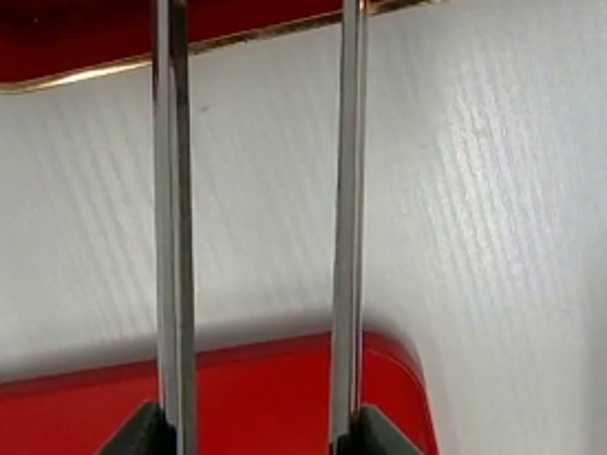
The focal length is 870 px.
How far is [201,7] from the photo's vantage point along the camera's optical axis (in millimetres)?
223

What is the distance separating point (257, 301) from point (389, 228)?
0.046 m

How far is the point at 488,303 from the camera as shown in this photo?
0.836 ft

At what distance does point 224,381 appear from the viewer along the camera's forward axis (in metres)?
0.267

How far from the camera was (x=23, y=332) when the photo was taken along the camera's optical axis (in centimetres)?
27.3

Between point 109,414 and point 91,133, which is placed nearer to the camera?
point 91,133

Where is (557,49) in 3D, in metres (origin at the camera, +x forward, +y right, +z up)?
(0.227, 0.064, 0.045)

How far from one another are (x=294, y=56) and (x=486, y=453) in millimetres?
139

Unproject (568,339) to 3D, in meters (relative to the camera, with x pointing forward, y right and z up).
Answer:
(0.257, 0.078, -0.033)

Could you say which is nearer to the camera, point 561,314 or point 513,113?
point 513,113

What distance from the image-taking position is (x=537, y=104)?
0.232 metres

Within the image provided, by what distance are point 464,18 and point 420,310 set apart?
3.28 inches

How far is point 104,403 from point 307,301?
0.076m

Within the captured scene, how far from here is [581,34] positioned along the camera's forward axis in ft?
0.737

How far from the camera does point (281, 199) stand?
24.8cm

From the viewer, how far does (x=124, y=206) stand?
25.3 centimetres

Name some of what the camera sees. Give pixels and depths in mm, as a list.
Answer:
- shallow red tray [232, 32]: 214 mm
- lid [23, 447]: 289 mm
